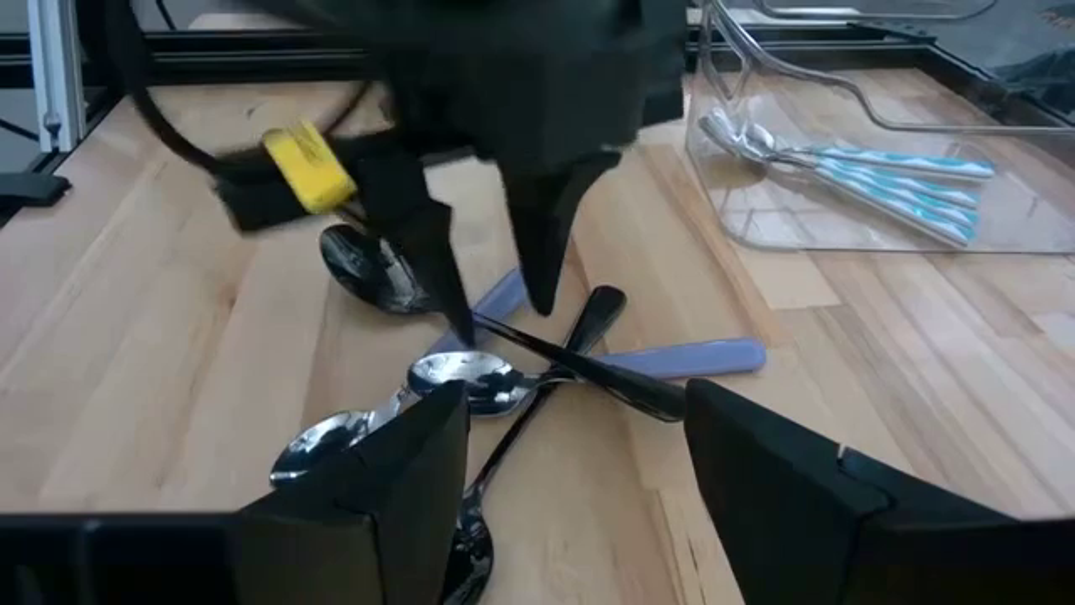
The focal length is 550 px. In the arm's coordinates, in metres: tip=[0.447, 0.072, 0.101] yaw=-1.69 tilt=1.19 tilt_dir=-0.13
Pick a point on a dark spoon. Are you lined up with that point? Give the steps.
Dark spoon: at (467, 572)
Where the gripper would land if lowered vertically: (556, 602)
Error right in the picture ≈ -0.030 m
Error up in the picture ≈ 0.006 m
Picture right, in the arm's axes = (cos(yaw), sin(yaw)) = (cos(-1.69), sin(-1.69)) = (-0.119, -0.993)
Picture up, in the arm's axes = (-sin(yaw), cos(yaw)) = (0.993, -0.119)
Move = error right × picture right + error up × picture up = -0.030 × (-0.119, -0.993) + 0.006 × (0.993, -0.119) = (0.010, 0.029) m
Goal = tip + move = (0.447, 0.072) + (0.010, 0.029) = (0.457, 0.101) m
Length of the move = √(0.010² + 0.029²) = 0.031 m
Lined up (within 0.02 m)? 0.031 ≥ 0.02, so no
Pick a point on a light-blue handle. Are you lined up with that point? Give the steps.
Light-blue handle: at (949, 167)
Where the gripper would land if lowered vertically: (556, 602)
Error right in the picture ≈ 0.286 m
Error up in the picture ≈ 0.278 m
Picture right, in the arm's axes = (cos(yaw), sin(yaw)) = (cos(-1.69), sin(-1.69)) = (-0.119, -0.993)
Picture up, in the arm's axes = (-sin(yaw), cos(yaw)) = (0.993, -0.119)
Move = error right × picture right + error up × picture up = 0.286 × (-0.119, -0.993) + 0.278 × (0.993, -0.119) = (0.242, -0.317) m
Goal = tip + move = (0.447, 0.072) + (0.242, -0.317) = (0.689, -0.245) m
Length of the move = √(0.242² + (-0.317)²) = 0.399 m
Lined up (within 0.02 m)? 0.399 ≥ 0.02, so no
